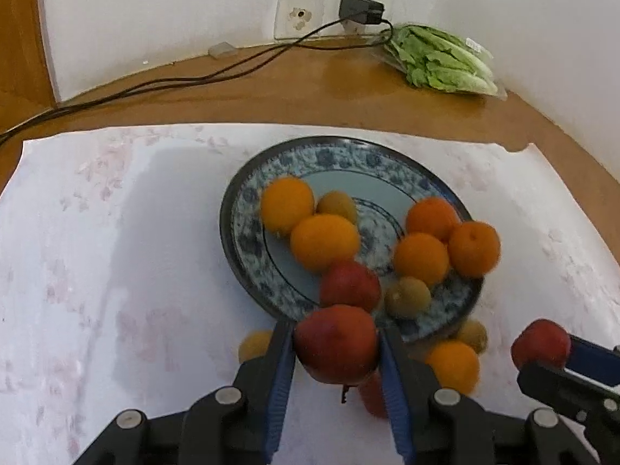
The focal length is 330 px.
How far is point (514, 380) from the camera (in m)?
0.18
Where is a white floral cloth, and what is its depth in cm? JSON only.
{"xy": [101, 299], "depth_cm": 15.5}
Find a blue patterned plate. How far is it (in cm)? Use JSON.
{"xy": [381, 179], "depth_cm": 25.8}
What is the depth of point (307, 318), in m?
0.11
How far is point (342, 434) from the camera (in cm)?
14.6
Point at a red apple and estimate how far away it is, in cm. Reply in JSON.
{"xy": [336, 341], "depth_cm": 10.3}
